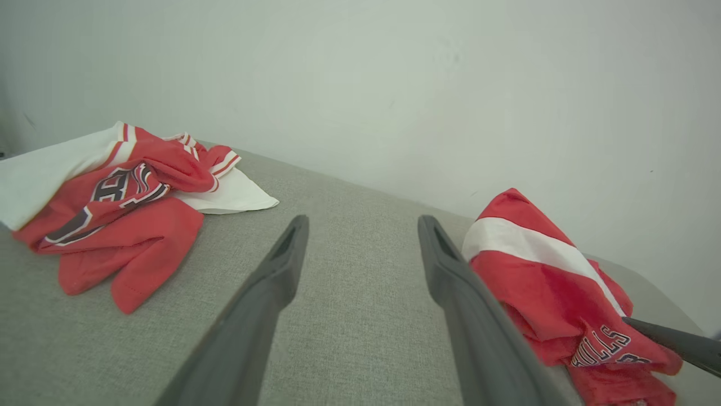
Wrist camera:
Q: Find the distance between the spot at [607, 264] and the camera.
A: The spot at [607, 264] sits about 56.5 cm away.
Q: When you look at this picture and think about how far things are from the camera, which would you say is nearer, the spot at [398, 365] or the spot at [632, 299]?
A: The spot at [398, 365] is nearer the lens.
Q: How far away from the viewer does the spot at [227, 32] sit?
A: Roughly 48.5 cm.
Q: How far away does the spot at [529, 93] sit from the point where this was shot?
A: Roughly 53.7 cm from the viewpoint.
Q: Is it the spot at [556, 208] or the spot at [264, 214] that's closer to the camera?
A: The spot at [264, 214] is closest.
